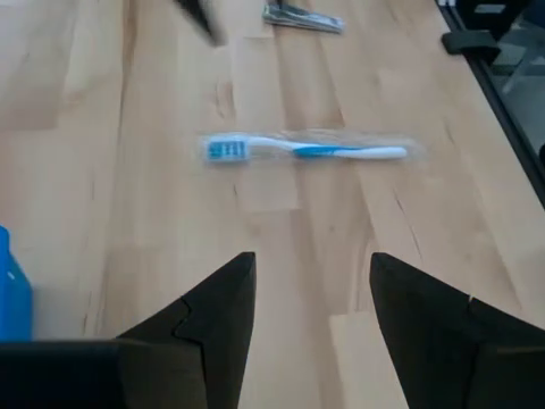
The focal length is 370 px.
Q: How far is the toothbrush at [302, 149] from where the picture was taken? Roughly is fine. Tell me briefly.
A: Approximately 29 centimetres.
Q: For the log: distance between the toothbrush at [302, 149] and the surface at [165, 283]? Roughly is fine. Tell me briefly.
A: That's roughly 14 centimetres.
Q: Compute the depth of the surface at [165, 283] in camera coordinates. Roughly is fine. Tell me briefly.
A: The depth is 24 centimetres.
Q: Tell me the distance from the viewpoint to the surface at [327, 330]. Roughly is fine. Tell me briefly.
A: Estimated at 23 centimetres.
